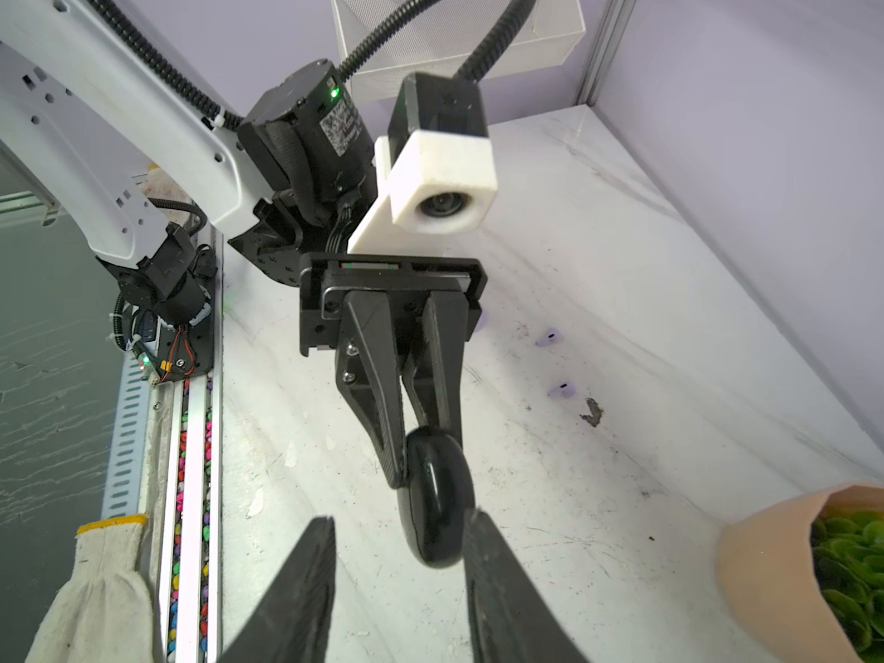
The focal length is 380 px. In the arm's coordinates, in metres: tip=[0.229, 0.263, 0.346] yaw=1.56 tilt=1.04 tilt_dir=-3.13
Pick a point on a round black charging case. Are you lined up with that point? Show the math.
Round black charging case: at (437, 503)
Going straight down, the gripper lands at: (406, 563)
Error right in the image ≈ 0.015 m
Error up in the image ≈ 0.011 m
Image right, in the arm's axes = (cos(yaw), sin(yaw)) = (cos(1.56), sin(1.56)) = (0.011, 1.000)
Image up, in the arm's axes = (-sin(yaw), cos(yaw)) = (-1.000, 0.011)
Move = error right × image right + error up × image up = 0.015 × (0.011, 1.000) + 0.011 × (-1.000, 0.011) = (-0.011, 0.015) m
New position = tip + move = (0.229, 0.263) + (-0.011, 0.015) = (0.218, 0.278) m
Distance to move = √((-0.011)² + 0.015²) = 0.019 m
Lined up (within 0.02 m)? 0.019 < 0.02, so yes
